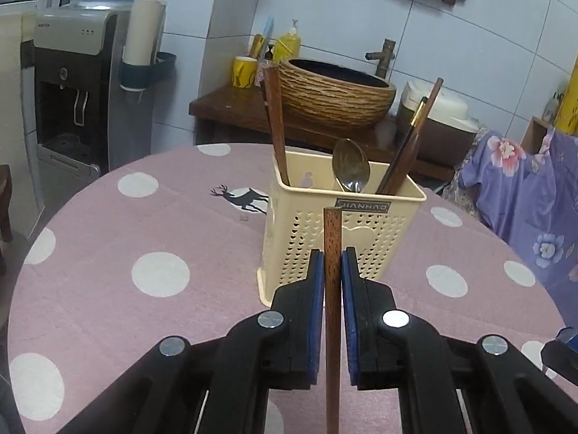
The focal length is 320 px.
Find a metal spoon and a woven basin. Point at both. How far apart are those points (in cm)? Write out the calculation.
Metal spoon: pixel (352, 166), depth ≈ 31.4 cm
Woven basin: pixel (337, 92), depth ≈ 83.4 cm
Offset across the image ≈ 21.4 cm
Depth offset = 83.4 − 31.4 = 52.0 cm
Straight-line distance = √(offset across the image² + depth offset²) = √(21.4² + 52.0²) = 56.2 cm
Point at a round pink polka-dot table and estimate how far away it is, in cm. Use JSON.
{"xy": [134, 244], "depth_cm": 33.4}
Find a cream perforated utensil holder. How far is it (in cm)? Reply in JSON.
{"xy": [373, 245], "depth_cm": 31.2}
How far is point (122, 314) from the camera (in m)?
0.246
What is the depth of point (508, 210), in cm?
83.8
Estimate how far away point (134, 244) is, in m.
0.332
